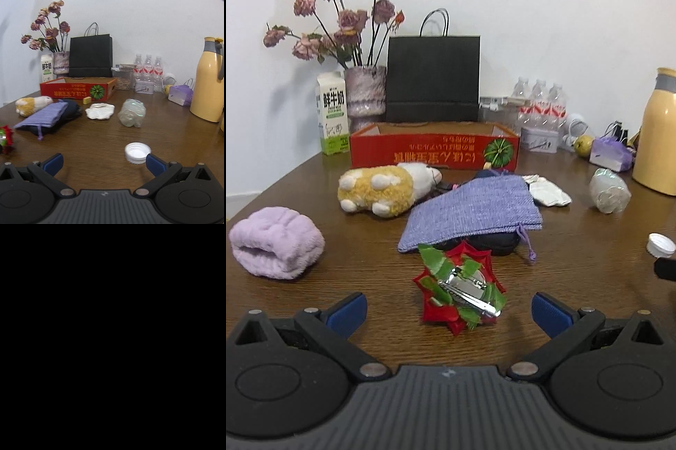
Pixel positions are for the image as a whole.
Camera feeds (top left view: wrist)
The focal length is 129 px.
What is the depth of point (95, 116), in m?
0.338
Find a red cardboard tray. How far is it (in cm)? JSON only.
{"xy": [77, 91], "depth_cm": 49.3}
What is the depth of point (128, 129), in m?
0.291
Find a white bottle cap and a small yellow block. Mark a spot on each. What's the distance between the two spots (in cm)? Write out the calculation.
White bottle cap: pixel (137, 152), depth ~ 19.5 cm
Small yellow block: pixel (87, 100), depth ~ 45.5 cm
Difference in the image plane ~ 17.5 cm
Depth difference = 45.5 - 19.5 = 26.0 cm
Distance = sqrt(difference in the image plane**2 + depth difference**2) = sqrt(17.5**2 + 26.0**2) = 31.3 cm
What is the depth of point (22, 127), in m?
0.273
